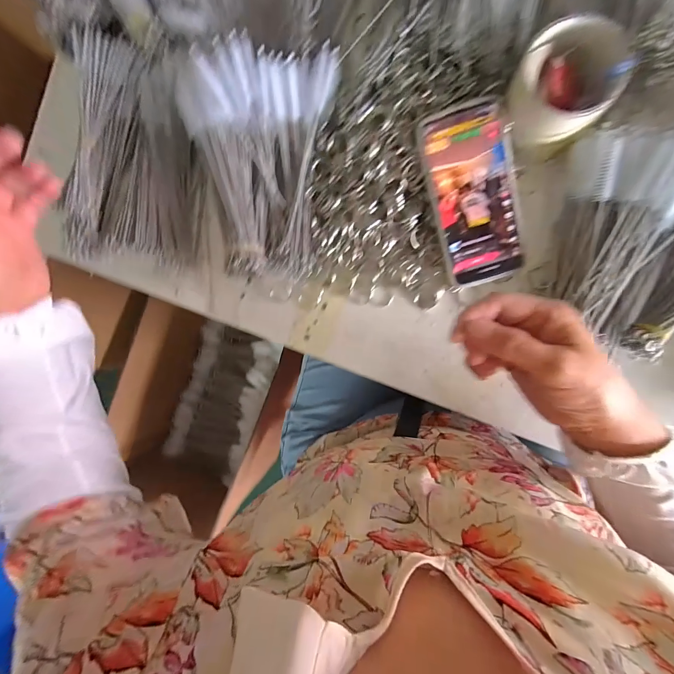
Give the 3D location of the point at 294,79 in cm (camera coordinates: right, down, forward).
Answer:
(-4.2, -25.8, 33.8)

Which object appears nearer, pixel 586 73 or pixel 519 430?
pixel 586 73

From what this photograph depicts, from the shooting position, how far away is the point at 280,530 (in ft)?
0.78

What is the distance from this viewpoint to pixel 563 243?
1.092 ft

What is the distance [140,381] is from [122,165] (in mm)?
529

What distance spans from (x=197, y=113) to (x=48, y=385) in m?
0.29

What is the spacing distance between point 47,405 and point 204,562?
0.18 m

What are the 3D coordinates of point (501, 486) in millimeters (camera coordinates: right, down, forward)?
(116, 105, 238)

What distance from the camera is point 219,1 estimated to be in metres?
0.37

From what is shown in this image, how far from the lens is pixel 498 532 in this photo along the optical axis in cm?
20.4

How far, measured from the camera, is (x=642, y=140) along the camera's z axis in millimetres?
288

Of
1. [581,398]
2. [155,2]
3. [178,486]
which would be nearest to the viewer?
[581,398]

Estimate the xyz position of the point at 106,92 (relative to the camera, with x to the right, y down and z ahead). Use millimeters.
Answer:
(-267, -283, 390)

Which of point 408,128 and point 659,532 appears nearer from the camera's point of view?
point 659,532

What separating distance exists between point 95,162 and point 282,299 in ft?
0.90

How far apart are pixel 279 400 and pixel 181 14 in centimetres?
57.2

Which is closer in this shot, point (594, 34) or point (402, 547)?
point (402, 547)

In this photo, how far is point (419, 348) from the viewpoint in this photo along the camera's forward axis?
37.7cm

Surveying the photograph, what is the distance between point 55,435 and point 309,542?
0.746 feet

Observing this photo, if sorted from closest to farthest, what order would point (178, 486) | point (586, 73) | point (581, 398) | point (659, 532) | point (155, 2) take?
1. point (581, 398)
2. point (659, 532)
3. point (586, 73)
4. point (155, 2)
5. point (178, 486)

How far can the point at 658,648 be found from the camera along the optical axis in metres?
0.16

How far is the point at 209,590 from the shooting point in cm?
21.8

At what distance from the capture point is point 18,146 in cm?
26.0
